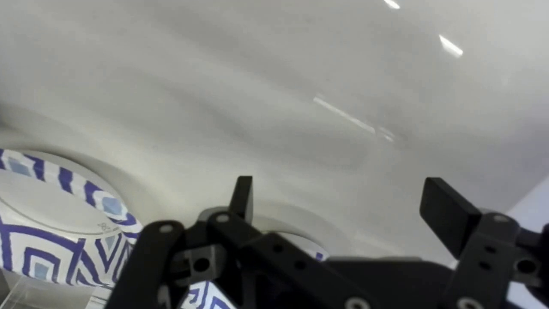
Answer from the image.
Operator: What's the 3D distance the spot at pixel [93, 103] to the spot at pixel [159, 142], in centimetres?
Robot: 4.3 centimetres
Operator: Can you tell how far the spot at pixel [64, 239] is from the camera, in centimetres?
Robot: 27.4 centimetres
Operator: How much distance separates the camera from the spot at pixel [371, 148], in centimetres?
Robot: 19.5 centimetres
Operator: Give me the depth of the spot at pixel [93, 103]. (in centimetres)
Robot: 18.6 centimetres
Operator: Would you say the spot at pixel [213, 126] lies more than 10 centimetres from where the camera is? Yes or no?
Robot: yes
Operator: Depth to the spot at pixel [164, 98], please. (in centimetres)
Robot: 18.0 centimetres
